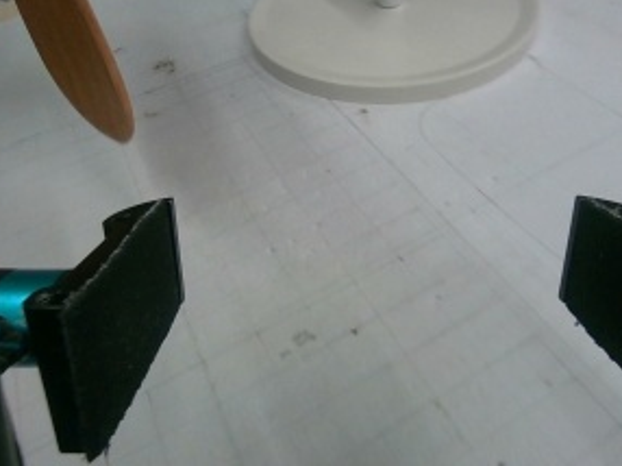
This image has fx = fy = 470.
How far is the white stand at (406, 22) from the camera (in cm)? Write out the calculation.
Physical size ~ 19.7 cm
Endpoints: (251, 22), (536, 22)
Size in pixels = 536 - 251 = 285 px
Distance = focal length * physical size / size in pixels = 470 * 19.7 / 285 = 32.5 cm
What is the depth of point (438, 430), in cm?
16.5
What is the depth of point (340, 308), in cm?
20.0
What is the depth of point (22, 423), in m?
0.18
